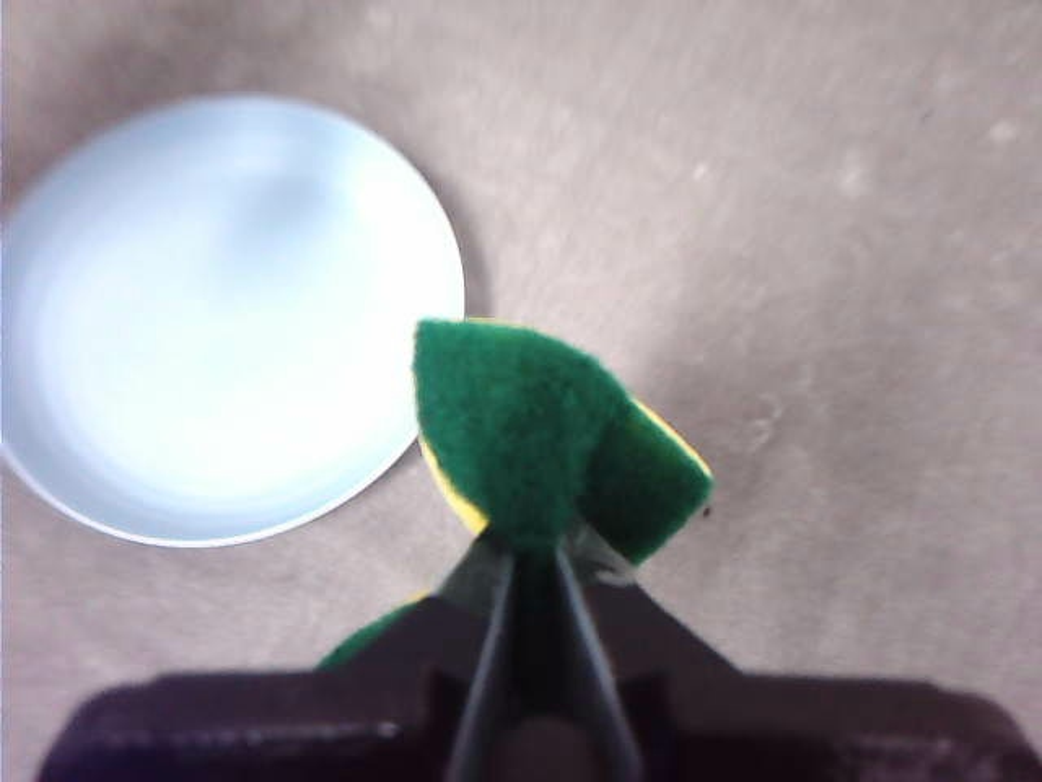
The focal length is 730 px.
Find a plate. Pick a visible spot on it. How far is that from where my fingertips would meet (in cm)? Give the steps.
Where the fingertips would meet: pixel (533, 530), depth ≈ 13.4 cm
Plate: pixel (225, 269), depth ≈ 33.1 cm
Ahead = object depth − fingertip depth = 33.1 − 13.4 = 19.7 cm
Right of the fingertips ≈ -13.8 cm
Down from the fingertips ≈ -8.0 cm
Straight-line distance = √(ahead² + right² + down²) = √(19.7² + (-13.8)² + (-8.0)²) = 25.3 cm
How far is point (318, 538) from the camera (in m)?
0.30
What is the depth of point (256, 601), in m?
0.30
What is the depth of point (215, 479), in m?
0.30
